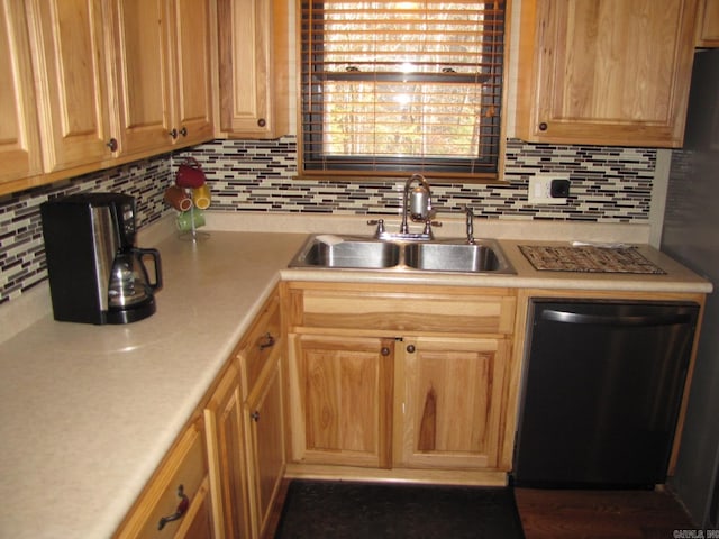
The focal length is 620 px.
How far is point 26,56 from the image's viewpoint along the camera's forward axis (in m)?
1.13

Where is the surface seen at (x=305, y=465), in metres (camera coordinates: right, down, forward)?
(-0.21, 0.76, 2.38)

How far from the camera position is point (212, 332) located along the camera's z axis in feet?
5.07

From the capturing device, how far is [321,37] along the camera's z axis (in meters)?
2.55

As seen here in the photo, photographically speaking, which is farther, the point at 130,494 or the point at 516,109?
the point at 516,109

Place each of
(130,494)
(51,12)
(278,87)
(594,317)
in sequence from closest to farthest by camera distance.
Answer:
(130,494), (51,12), (594,317), (278,87)

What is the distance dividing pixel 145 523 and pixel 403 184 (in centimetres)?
186

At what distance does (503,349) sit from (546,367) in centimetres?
15

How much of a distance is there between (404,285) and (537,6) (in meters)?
1.08

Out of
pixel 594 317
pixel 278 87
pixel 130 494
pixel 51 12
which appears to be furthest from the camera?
pixel 278 87

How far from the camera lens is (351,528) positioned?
213cm

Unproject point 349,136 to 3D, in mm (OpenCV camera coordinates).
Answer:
(-41, -572, 2646)

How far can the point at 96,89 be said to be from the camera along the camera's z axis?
139cm

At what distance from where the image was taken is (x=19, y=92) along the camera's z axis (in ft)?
3.66

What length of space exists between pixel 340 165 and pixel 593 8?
113 cm

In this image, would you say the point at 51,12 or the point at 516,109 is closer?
the point at 51,12

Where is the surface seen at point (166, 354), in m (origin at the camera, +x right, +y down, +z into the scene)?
(-0.45, 0.20, 1.43)

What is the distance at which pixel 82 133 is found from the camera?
4.38 feet

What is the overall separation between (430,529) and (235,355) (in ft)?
3.41

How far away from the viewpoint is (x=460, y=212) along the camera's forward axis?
262cm

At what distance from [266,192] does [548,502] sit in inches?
65.6

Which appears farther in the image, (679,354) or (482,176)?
(482,176)

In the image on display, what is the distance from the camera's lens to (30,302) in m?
1.60
